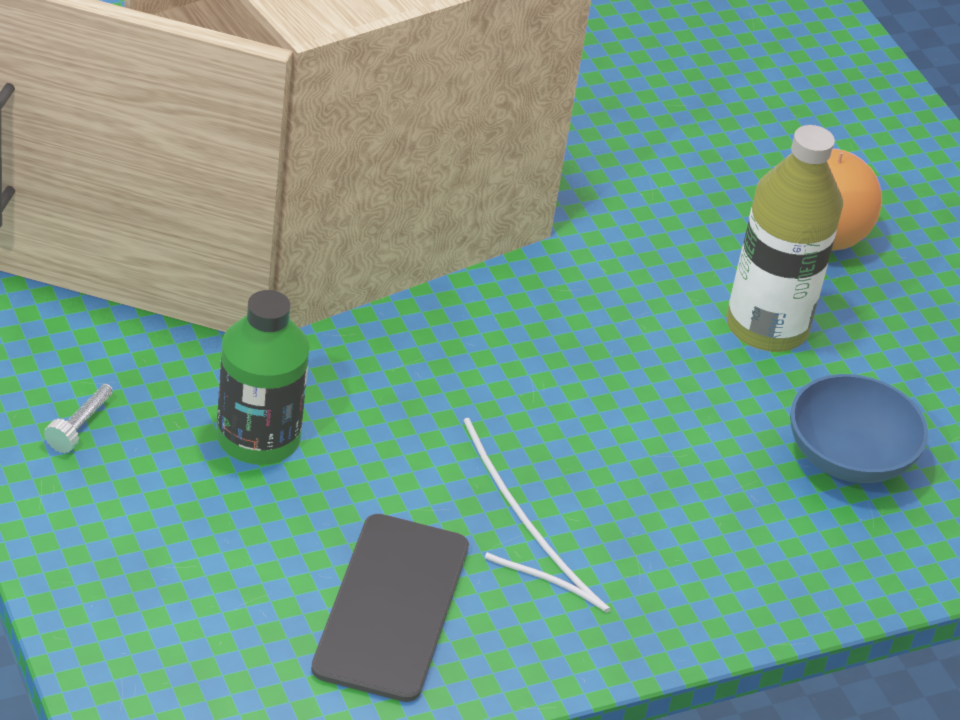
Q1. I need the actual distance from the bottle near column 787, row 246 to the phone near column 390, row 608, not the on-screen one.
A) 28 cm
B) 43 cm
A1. B) 43 cm

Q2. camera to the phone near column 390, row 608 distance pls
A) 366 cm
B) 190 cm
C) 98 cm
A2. B) 190 cm

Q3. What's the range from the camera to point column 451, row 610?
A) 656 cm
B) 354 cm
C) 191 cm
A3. C) 191 cm

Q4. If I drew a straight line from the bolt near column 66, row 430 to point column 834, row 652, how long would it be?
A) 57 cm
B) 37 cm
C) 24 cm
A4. A) 57 cm

